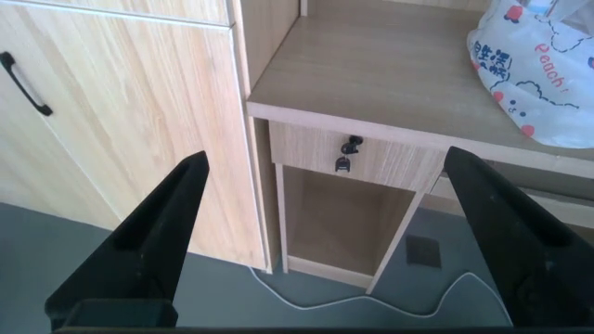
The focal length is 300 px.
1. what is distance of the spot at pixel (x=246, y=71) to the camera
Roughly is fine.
45 cm, roughly.
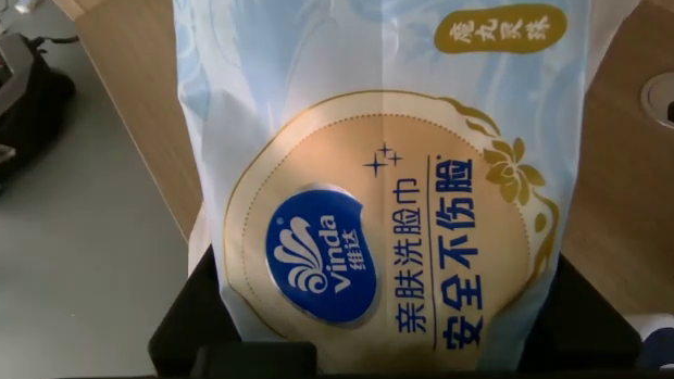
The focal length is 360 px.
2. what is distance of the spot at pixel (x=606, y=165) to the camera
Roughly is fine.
29 cm, roughly.
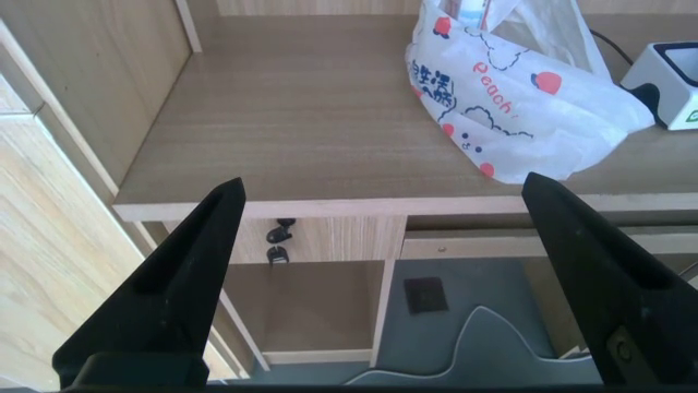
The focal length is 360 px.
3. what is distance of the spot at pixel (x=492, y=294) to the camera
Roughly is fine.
110 cm, roughly.
